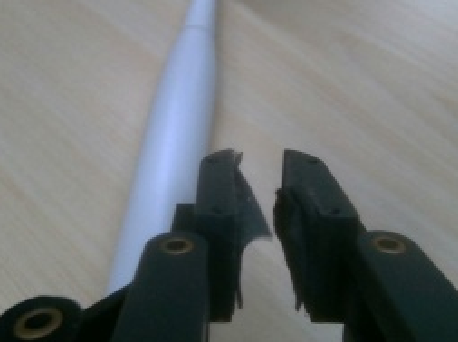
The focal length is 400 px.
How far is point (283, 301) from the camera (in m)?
0.137
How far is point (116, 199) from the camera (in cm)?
15.4
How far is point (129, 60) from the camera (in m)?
0.182
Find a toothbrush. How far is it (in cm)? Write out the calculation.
Position in the image: (176, 138)
Edges: (151, 111), (211, 126)
Apparent span = √((211 - 151)² + (126 - 111)²) = 62 px
Real span ≈ 2.4 cm
Depth = focal length · real span / apparent span = 400 · 2.4 / 62 = 15.5 cm
